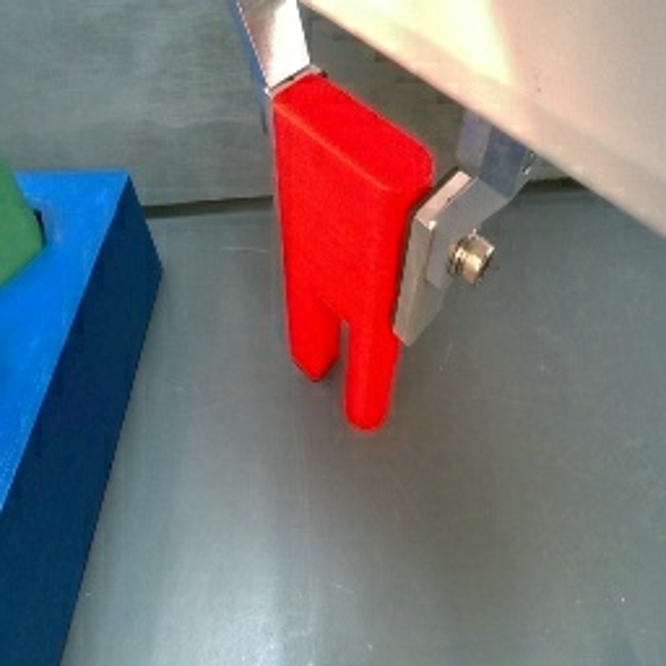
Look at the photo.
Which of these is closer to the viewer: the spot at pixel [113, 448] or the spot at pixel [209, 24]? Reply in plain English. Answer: It looks like the spot at pixel [113, 448] is nearer.
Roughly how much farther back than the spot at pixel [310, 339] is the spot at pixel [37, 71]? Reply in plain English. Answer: That's about 6.3 cm.
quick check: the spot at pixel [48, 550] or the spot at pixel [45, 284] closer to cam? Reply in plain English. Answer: The spot at pixel [48, 550], it seems.
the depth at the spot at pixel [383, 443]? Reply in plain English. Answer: The spot at pixel [383, 443] sits about 18.1 cm away.
